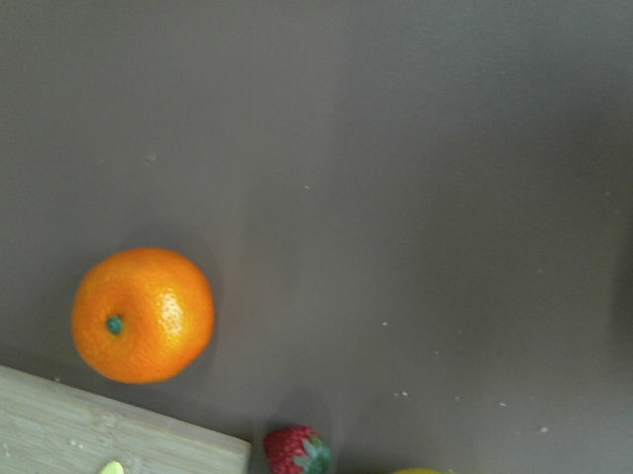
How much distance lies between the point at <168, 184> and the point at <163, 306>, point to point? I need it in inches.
3.7
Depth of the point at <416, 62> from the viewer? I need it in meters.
0.260
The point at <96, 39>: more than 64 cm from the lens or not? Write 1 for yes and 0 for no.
0
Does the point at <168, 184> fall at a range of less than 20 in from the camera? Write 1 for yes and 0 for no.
1
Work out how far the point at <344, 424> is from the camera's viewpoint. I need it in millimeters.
264
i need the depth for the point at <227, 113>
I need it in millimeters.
279
